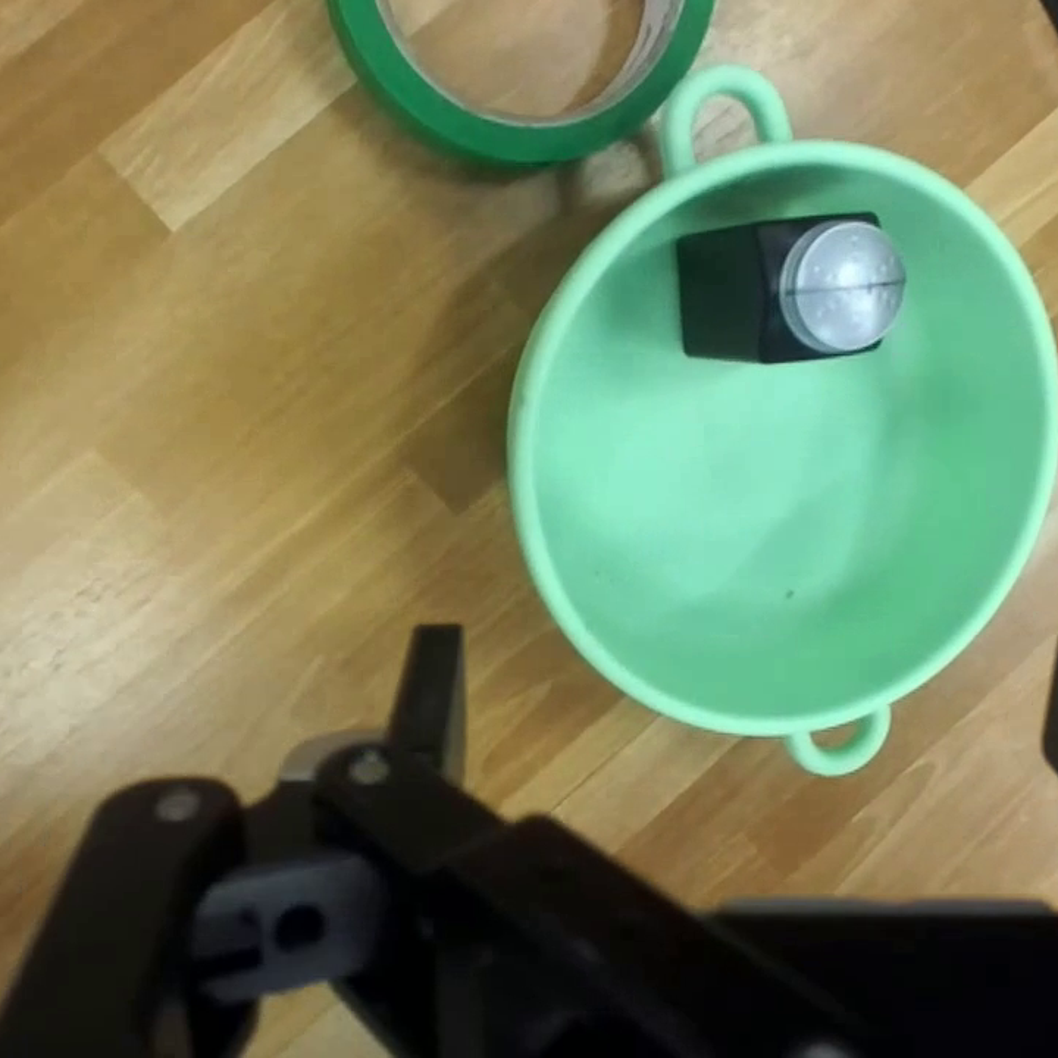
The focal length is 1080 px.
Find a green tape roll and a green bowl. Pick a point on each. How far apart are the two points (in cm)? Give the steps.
Green tape roll: pixel (487, 137), depth ≈ 26.8 cm
Green bowl: pixel (781, 512), depth ≈ 33.9 cm
Offset across the image ≈ 12.7 cm
Depth offset = 33.9 − 26.8 = 7.1 cm
Distance = √(offset across the image² + depth offset²) = √(12.7² + 7.1²) = 14.5 cm
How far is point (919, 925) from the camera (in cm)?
9.5
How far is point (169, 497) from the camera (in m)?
0.291
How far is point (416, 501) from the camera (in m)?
0.308
